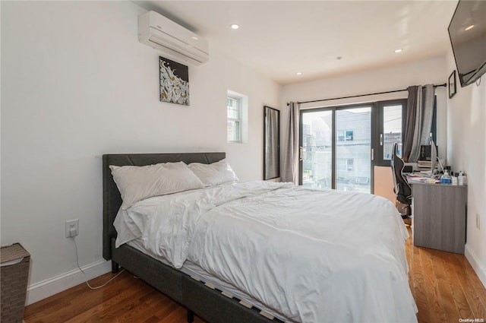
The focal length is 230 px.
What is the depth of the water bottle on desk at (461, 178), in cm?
256.2
